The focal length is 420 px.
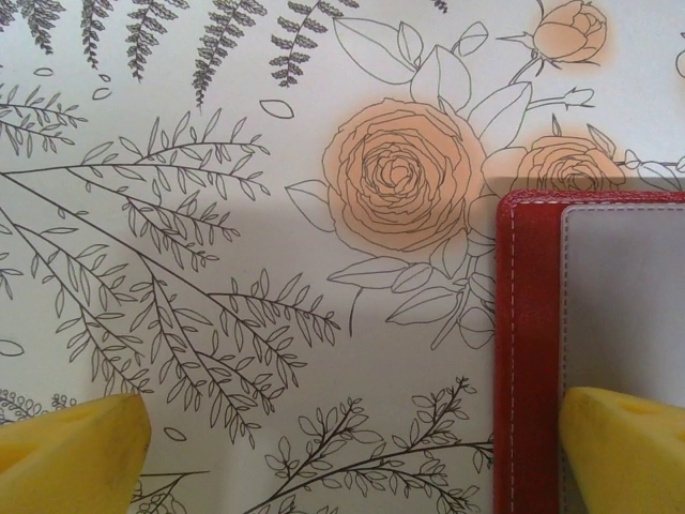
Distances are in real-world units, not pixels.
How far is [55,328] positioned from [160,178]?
46mm

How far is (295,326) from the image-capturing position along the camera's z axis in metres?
0.102

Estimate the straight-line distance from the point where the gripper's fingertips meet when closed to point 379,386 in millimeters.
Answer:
10

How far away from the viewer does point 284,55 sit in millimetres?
108

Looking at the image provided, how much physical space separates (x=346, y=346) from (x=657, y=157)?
0.297 ft

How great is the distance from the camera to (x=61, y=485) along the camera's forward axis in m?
0.068

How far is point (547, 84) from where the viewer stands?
10.5 centimetres

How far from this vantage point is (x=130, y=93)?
4.24 inches

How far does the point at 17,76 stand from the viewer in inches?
4.29

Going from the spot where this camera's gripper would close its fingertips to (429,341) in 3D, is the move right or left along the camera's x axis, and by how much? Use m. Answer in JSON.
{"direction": "right", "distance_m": 0.018}

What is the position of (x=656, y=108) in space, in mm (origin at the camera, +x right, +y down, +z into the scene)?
(78, -37, 104)

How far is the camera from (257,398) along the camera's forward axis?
0.330 feet

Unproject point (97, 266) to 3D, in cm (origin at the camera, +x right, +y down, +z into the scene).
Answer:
(-6.3, 0.2, 10.4)

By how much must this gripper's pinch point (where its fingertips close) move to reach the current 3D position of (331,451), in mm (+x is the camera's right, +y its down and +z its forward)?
(-5, 12, 5)

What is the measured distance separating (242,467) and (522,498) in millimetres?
66

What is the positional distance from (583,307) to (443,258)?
1.30 inches

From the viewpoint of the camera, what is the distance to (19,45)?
0.360 feet

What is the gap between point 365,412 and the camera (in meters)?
0.100

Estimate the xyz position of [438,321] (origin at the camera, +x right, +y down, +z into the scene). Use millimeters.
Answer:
(22, 16, 101)

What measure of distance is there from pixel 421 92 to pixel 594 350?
2.92 inches

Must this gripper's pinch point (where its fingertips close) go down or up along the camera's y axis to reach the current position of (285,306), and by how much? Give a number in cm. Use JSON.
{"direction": "up", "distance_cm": 2.2}
